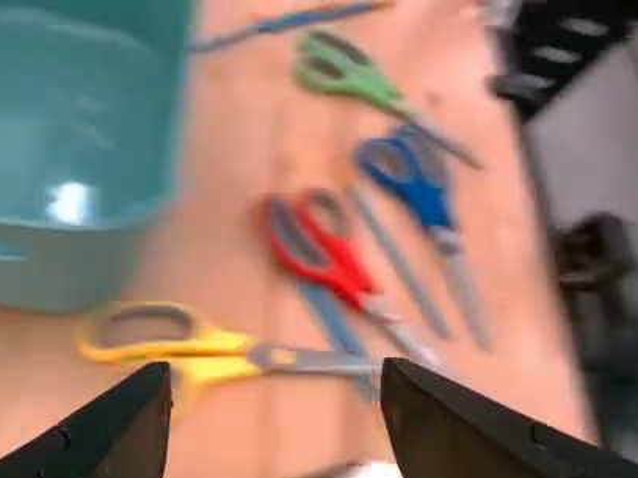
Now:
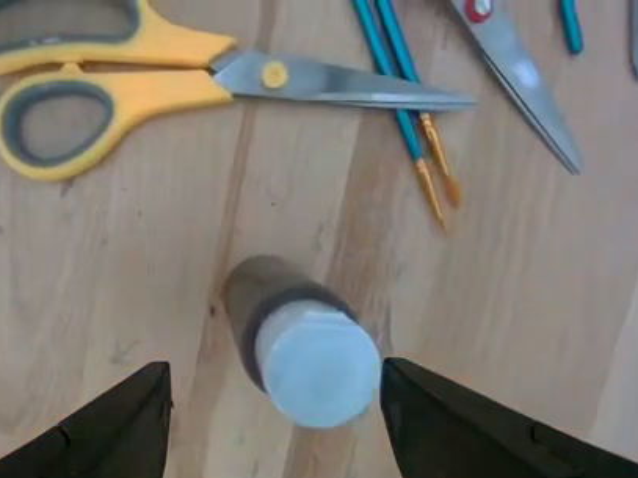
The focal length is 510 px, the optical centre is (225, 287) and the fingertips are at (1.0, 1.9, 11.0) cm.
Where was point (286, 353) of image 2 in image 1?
out of view
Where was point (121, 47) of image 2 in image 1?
[187, 343]
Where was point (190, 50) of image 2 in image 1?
[231, 343]
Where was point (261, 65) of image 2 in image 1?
[274, 351]
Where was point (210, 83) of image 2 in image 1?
[246, 363]
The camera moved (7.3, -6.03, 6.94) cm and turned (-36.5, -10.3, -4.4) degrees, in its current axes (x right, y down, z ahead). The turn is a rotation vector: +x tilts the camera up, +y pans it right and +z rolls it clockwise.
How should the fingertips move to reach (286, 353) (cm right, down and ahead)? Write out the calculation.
Same point in image 1: out of view, so can't triangulate
Depth by eye ≈ 11.6 cm
Right of the camera = (x - centre x) × depth / focal length = (286 - 225) × 11.6 / 510 = 1.4 cm
Down from the camera = (y - centre y) × depth / focal length = (353 - 287) × 11.6 / 510 = 1.5 cm
From the fingertips = (right, down, depth) - fingertips = (1.4, 1.5, 11.6) - (1.0, 1.9, 11.0) = (0.4, -0.4, 0.6) cm
Between the fingers? maybe
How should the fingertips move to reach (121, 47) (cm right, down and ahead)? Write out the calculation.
Same point in image 1: (187, 343)
Lens distortion: small
Corrected for the turn = (187, 343) rotated by (36.5, 10.3, 4.4) degrees = (293, -11)
Parallax in x = 293 - 121 = 172 px
Pixels from centre = 293 - 225 = 68 px
Depth = (focal length × move right - pixels from centre × move ahead) / parallax = (510 × 7.3 - 68 × 6.94) / 172 = (3723 - 471.92) / 172 = 3251.08 / 172 = 18.9 cm
Right of the camera = (x - centre x) × depth / focal length = (121 - 225) × 18.9 / 510 = -3.9 cm
Down from the camera = (y - centre y) × depth / focal length = (47 - 287) × 18.9 / 510 = -8.9 cm
From the fingertips = (right, down, depth) - fingertips = (-3.9, -8.9, 18.9) - (1.0, 1.9, 11.0) = (-4.9, -10.8, 7.9) cm
Between the fingers? no
